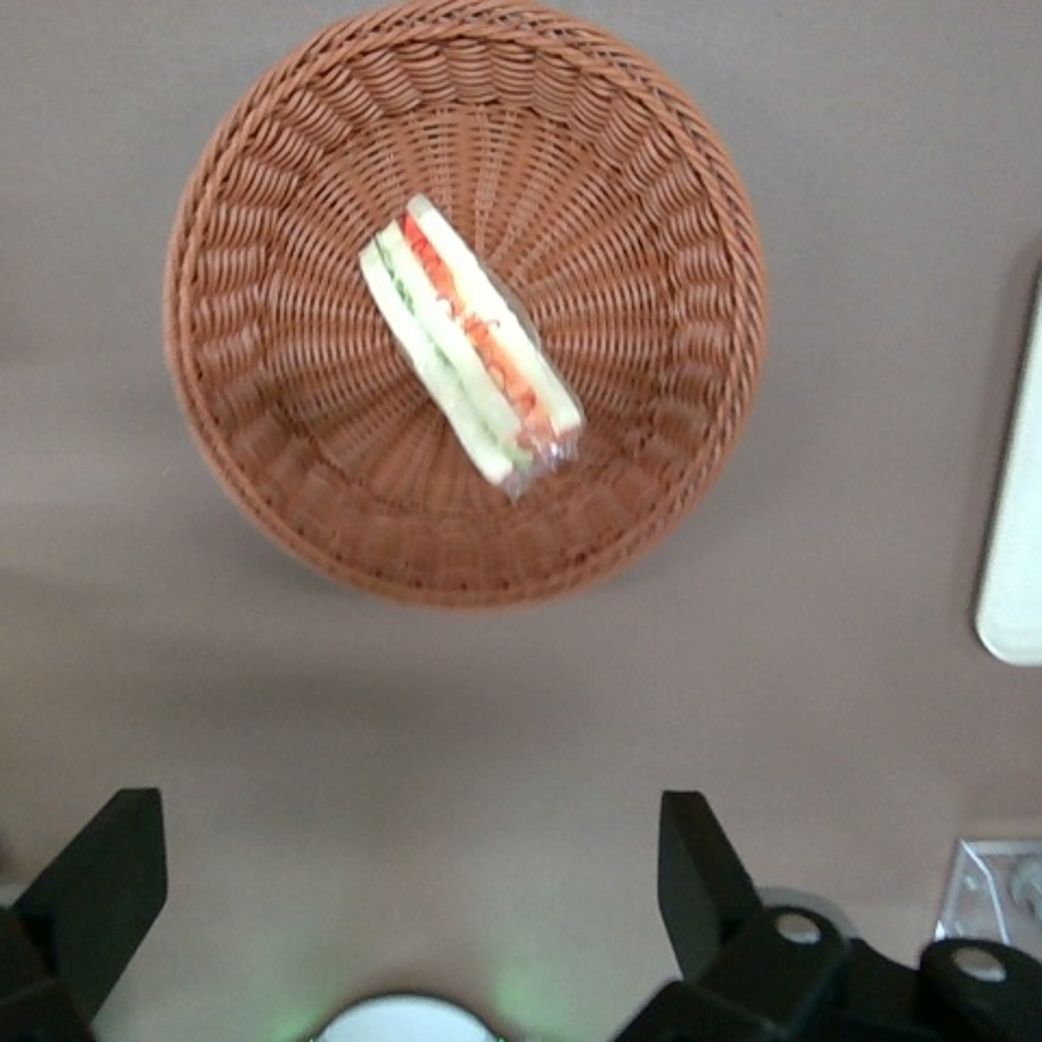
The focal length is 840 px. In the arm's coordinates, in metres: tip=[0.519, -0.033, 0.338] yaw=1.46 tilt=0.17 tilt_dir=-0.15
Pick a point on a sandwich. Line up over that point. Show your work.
Sandwich: pixel (472, 350)
Spot straight below the gripper: (459, 436)
Offset right in the picture ~ 0.009 m
Offset up in the picture ~ 0.057 m
Picture right, in the arm's axes = (cos(yaw), sin(yaw)) = (cos(1.46), sin(1.46)) = (0.111, 0.994)
Picture up, in the arm's axes = (-sin(yaw), cos(yaw)) = (-0.994, 0.111)
Move = offset right * picture right + offset up * picture up = 0.009 * (0.111, 0.994) + 0.057 * (-0.994, 0.111) = (-0.056, 0.015) m
Goal = tip + move = (0.519, -0.033) + (-0.056, 0.015) = (0.463, -0.018) m
Distance to move = sqrt((-0.056)**2 + 0.015**2) = 0.058 m
Lined up before moving (within 0.02 m)? 0.058 >= 0.02, so no
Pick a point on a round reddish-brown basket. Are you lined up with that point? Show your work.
Round reddish-brown basket: pixel (283, 415)
Spot straight below the gripper: (459, 436)
Offset right in the picture ~ -0.097 m
Offset up in the picture ~ 0.013 m
Picture right, in the arm's axes = (cos(yaw), sin(yaw)) = (cos(1.46), sin(1.46)) = (0.111, 0.994)
Picture up, in the arm's axes = (-sin(yaw), cos(yaw)) = (-0.994, 0.111)
Move = offset right * picture right + offset up * picture up = -0.097 * (0.111, 0.994) + 0.013 * (-0.994, 0.111) = (-0.024, -0.095) m
Goal = tip + move = (0.519, -0.033) + (-0.024, -0.095) = (0.495, -0.128) m
Distance to move = sqrt((-0.024)**2 + (-0.095)**2) = 0.098 m
Lined up (within 0.02 m)? 0.098 >= 0.02, so no
